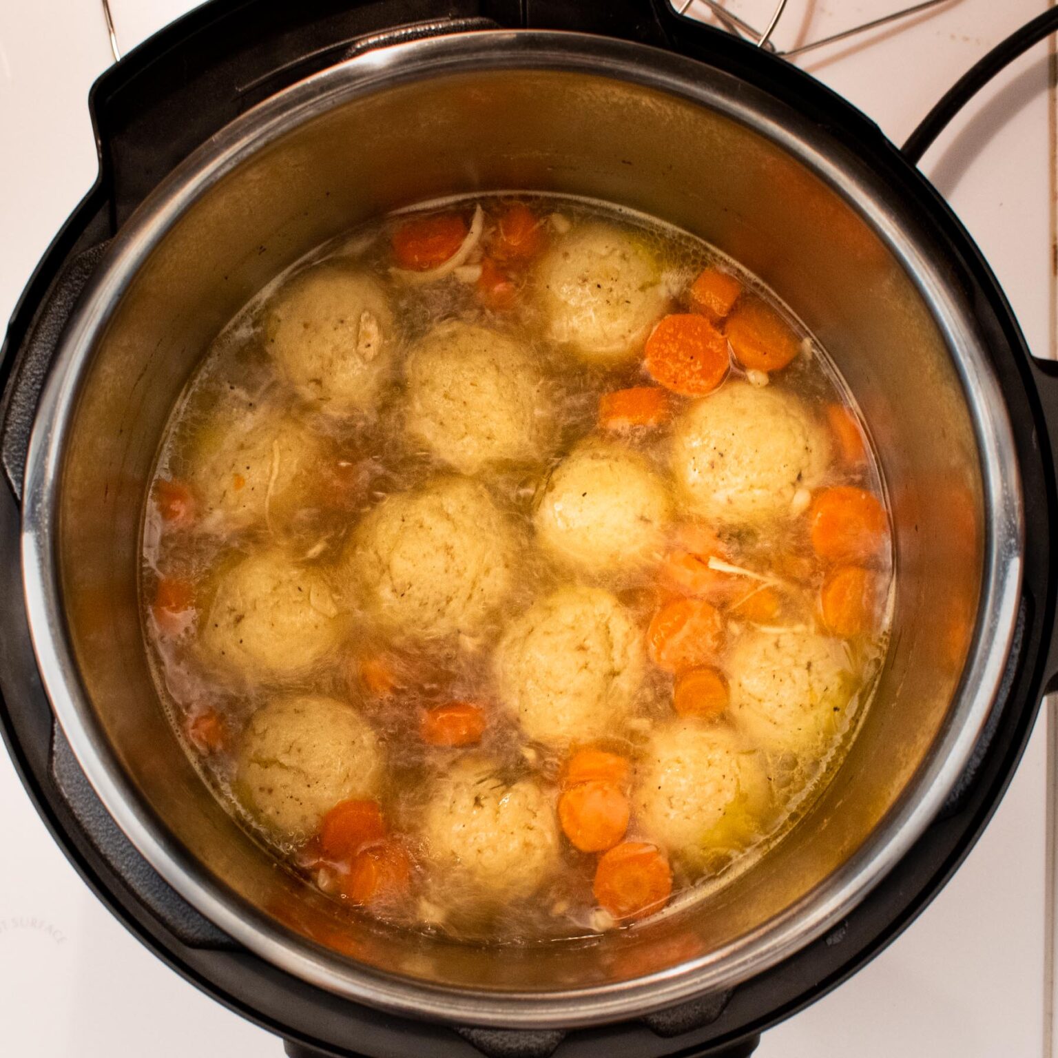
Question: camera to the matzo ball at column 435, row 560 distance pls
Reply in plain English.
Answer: In camera coordinates, the matzo ball at column 435, row 560 has a depth of 397mm.

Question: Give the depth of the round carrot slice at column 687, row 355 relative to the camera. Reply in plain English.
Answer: In this image, the depth of the round carrot slice at column 687, row 355 is roughly 422mm.

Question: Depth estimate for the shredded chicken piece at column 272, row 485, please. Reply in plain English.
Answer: The picture puts the shredded chicken piece at column 272, row 485 at a depth of 406mm.

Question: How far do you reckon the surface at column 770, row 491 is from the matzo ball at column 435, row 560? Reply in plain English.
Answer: Between the surface at column 770, row 491 and the matzo ball at column 435, row 560, the distance is 95mm.

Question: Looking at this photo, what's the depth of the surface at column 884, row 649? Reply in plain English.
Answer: The surface at column 884, row 649 lies at roughly 421mm from the camera.

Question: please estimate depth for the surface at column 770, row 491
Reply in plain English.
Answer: The z-distance from the camera to the surface at column 770, row 491 is 405mm.

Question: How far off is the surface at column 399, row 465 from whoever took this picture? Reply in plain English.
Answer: The z-distance from the camera to the surface at column 399, row 465 is 418mm.

